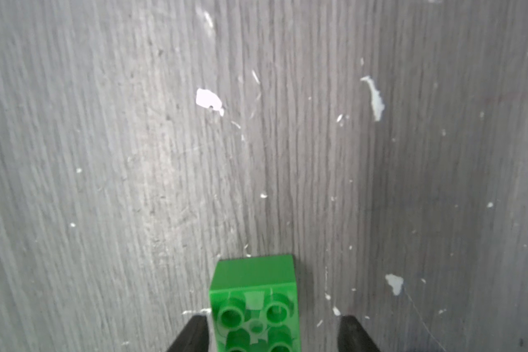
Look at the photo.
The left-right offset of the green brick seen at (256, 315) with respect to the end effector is one centimetre to the left.
